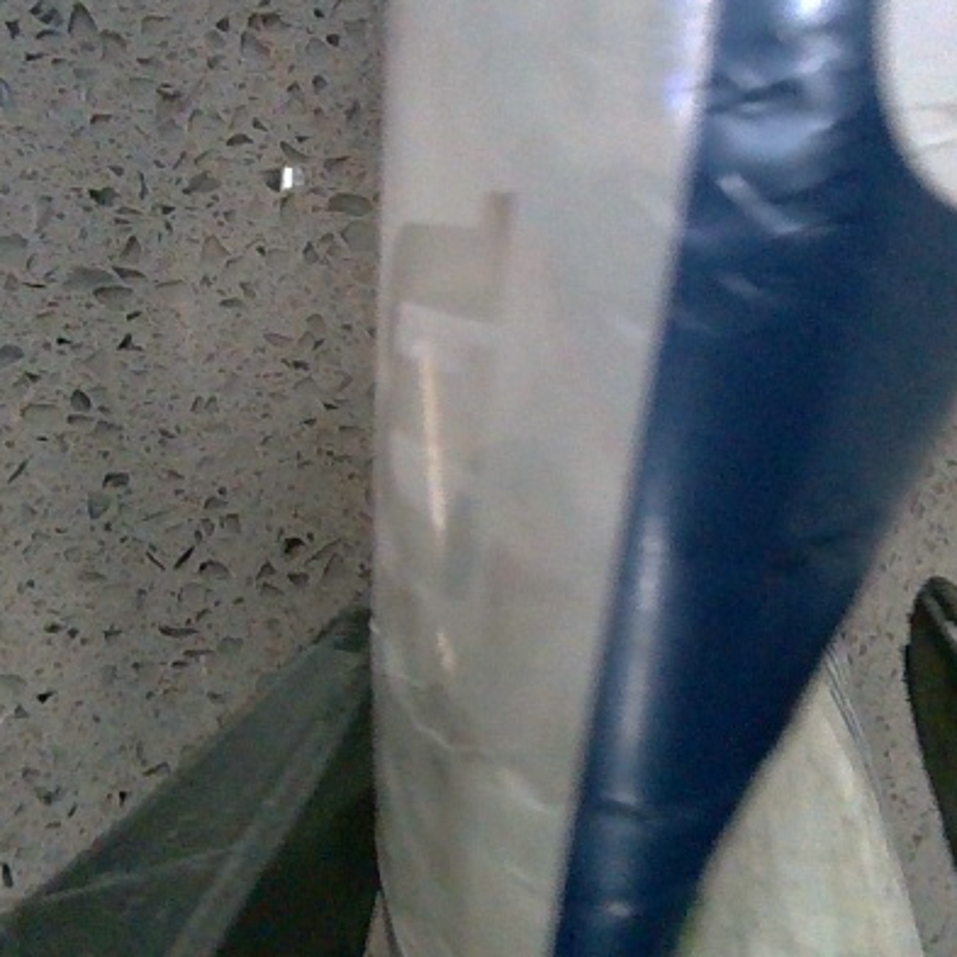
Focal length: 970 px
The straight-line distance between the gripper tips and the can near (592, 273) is 1.7in.
